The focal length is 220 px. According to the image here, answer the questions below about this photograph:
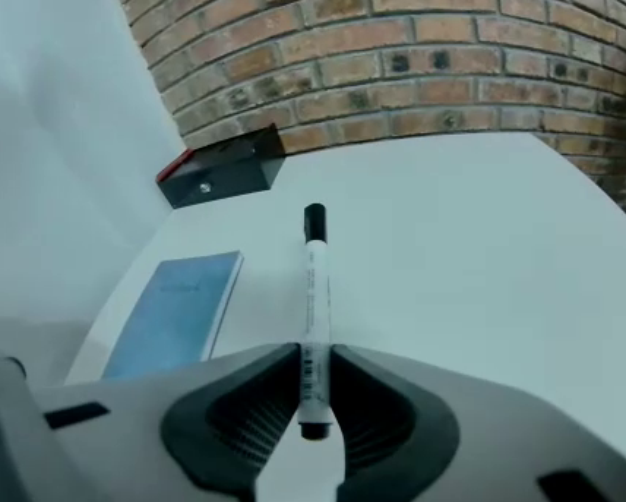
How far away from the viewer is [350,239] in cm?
24.5

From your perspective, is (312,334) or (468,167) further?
(468,167)

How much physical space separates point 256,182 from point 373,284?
276 millimetres

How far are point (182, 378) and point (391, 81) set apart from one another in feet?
1.59

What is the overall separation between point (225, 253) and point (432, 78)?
0.46 meters

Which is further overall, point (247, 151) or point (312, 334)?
point (247, 151)

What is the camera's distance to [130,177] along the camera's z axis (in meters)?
0.36

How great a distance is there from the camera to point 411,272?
0.20 metres

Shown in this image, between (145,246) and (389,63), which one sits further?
(145,246)

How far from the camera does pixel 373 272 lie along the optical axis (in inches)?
8.14

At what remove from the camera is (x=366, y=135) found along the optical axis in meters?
0.41

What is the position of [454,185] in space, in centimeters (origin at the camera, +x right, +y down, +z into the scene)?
(19.5, -9.0, 26.4)

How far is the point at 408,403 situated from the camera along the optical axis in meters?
0.06

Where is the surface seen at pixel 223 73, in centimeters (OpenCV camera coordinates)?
(-18.4, -35.1, 34.9)

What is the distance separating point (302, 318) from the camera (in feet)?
0.64

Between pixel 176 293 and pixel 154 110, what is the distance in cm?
43.3

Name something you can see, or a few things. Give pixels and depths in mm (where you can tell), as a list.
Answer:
- brick wall (439, 19)
- pen (310, 287): 128 mm

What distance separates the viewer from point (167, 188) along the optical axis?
0.40 meters
